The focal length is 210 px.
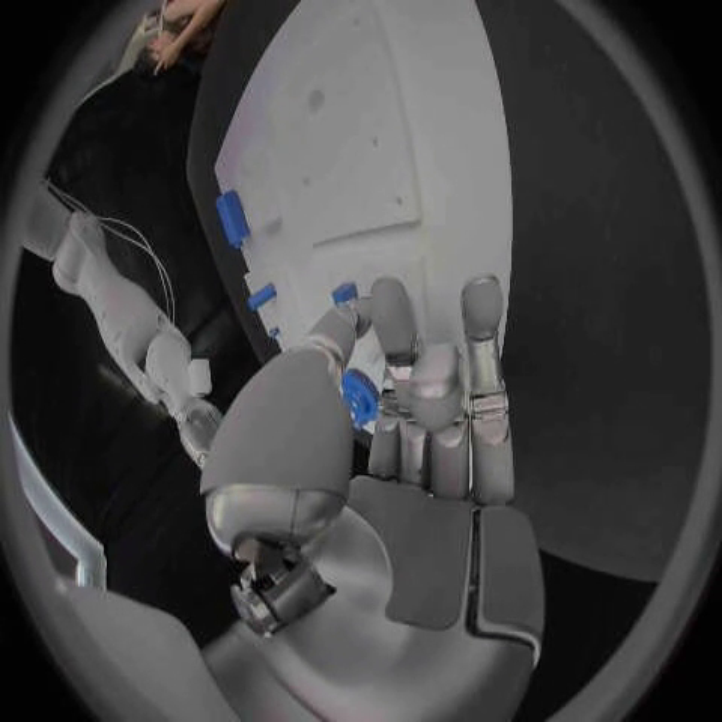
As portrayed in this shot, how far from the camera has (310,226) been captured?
15.4 cm

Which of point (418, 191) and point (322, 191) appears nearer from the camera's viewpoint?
point (418, 191)

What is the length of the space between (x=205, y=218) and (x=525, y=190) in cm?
62.5

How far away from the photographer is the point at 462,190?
0.082 metres

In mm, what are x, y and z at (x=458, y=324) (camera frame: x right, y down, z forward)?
(60, -19, 122)

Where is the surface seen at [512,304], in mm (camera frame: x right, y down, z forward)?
(81, -25, 94)

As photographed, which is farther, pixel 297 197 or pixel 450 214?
pixel 297 197

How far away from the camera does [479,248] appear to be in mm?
92

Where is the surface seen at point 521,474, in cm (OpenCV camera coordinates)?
(14.6, 8.4, 14.6)

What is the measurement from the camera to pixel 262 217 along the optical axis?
0.556 feet

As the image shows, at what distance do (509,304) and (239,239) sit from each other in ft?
1.001

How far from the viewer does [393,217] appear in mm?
107

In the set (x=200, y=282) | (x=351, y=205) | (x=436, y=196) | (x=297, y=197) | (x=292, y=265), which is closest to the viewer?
(x=436, y=196)

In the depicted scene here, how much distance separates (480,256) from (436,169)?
4.3cm

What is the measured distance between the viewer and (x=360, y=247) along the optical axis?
14.3cm

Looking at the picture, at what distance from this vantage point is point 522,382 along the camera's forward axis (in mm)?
109

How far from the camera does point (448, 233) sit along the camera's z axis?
9.8 cm

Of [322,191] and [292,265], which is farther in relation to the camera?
[292,265]

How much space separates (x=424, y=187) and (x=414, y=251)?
0.032 meters

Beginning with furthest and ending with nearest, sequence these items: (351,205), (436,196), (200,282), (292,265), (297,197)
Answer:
(200,282), (292,265), (297,197), (351,205), (436,196)

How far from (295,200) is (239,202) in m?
0.140

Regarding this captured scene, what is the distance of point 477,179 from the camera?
2.93 inches

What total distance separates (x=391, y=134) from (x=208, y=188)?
44.7cm
